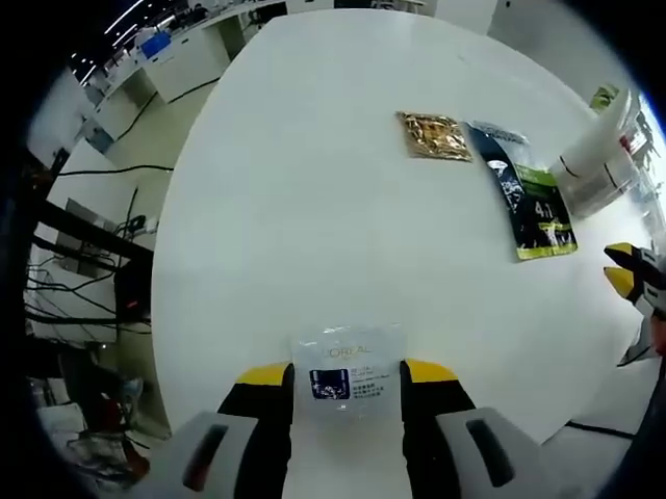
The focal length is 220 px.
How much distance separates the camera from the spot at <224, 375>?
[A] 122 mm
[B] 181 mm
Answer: [A] 122 mm
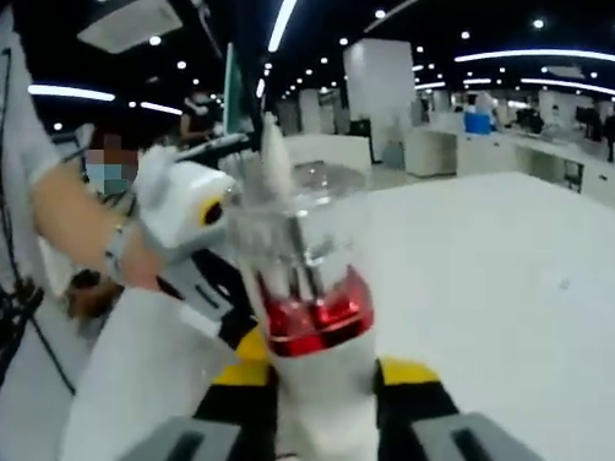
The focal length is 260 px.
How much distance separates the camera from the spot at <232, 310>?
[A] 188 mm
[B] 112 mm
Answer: [A] 188 mm
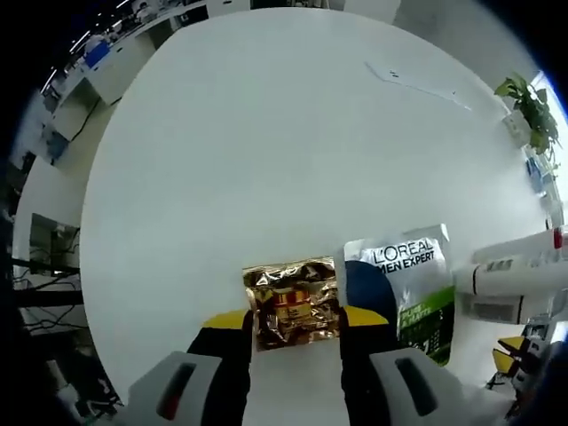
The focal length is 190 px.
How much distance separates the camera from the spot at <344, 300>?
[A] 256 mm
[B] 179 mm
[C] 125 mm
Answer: [C] 125 mm
